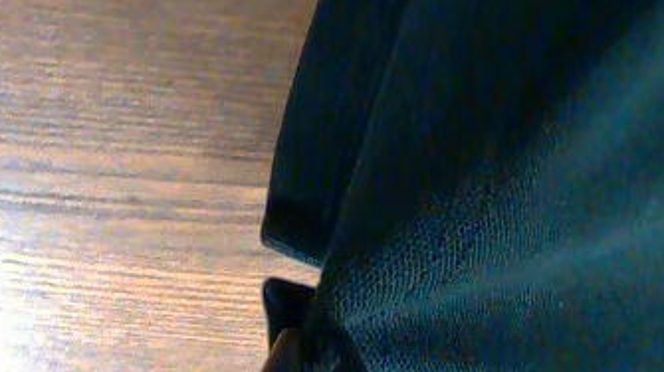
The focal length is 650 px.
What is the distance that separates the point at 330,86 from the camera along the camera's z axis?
0.577ft

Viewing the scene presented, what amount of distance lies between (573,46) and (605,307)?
3.27 inches

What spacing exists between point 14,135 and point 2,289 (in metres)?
0.047

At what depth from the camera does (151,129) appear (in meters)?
0.176

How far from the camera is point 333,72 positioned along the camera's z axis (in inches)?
6.88

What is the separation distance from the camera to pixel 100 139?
176 mm

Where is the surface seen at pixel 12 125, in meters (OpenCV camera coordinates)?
(-0.087, -0.017, 0.173)

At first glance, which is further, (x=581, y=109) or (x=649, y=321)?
(x=649, y=321)

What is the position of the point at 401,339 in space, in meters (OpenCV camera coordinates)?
(0.020, 0.044, 0.191)

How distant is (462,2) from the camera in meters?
0.172

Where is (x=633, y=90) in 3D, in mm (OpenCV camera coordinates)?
(85, -27, 181)

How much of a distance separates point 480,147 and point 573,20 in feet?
0.141

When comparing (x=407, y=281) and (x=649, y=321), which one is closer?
(x=407, y=281)

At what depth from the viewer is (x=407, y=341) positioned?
191 mm

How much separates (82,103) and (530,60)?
123 millimetres

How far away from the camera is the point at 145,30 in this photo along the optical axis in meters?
0.167

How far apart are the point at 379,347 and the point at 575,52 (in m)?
0.100

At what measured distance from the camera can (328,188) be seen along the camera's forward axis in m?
0.184

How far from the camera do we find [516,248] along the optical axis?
0.616 ft

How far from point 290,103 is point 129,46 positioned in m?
0.046
